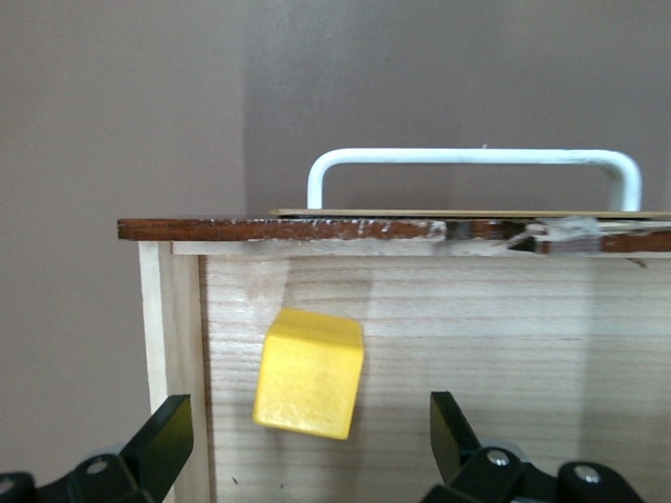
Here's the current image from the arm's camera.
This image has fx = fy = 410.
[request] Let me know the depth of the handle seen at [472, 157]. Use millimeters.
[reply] 196 mm
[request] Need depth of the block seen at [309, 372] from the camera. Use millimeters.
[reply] 200 mm
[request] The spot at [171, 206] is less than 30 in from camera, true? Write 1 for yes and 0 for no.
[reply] 1
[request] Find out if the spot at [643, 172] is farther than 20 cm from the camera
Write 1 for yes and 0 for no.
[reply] 1
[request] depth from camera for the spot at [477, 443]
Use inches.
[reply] 4.6 in
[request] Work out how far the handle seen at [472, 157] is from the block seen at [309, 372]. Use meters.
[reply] 0.132 m
